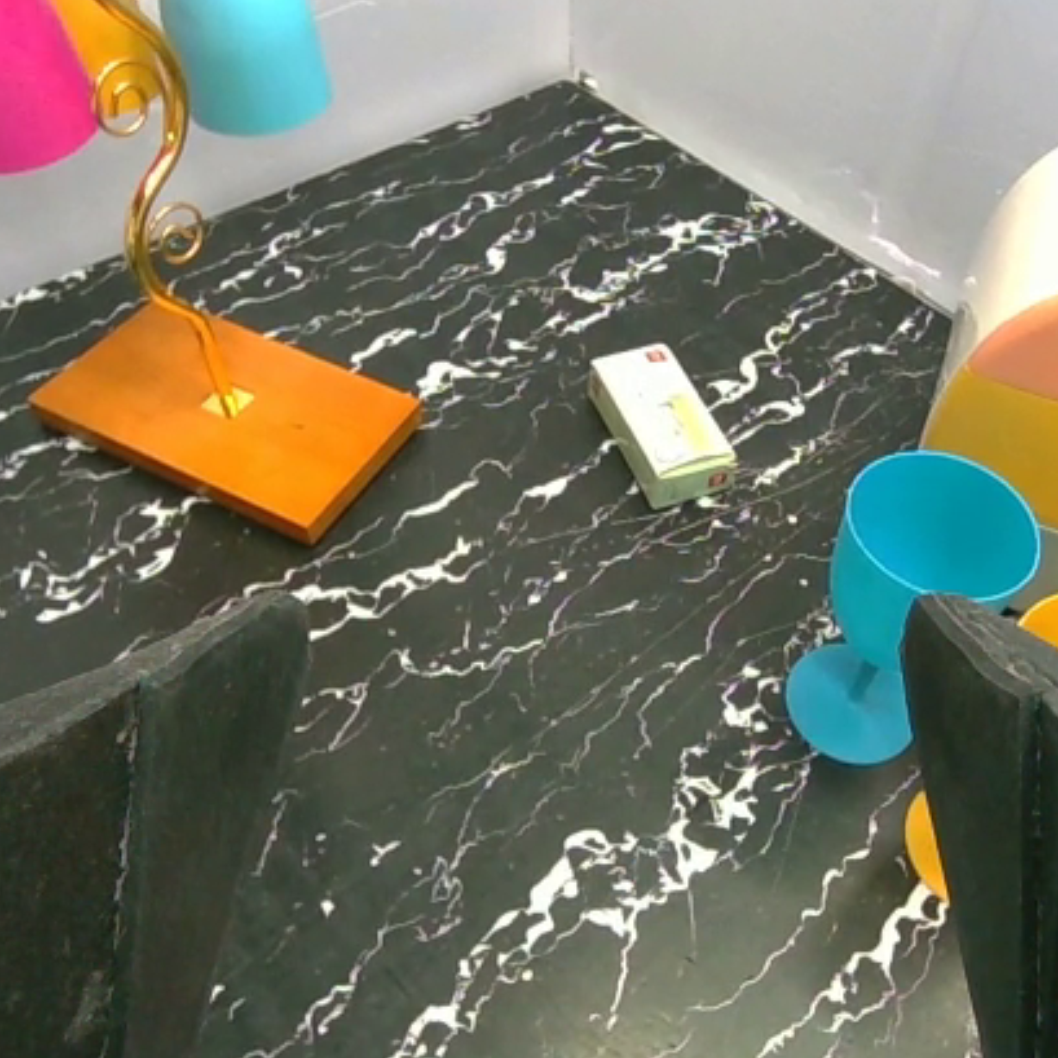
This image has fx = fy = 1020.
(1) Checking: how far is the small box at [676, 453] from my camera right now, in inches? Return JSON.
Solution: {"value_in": 24.6}
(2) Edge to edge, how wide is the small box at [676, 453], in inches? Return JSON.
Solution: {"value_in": 2.3}
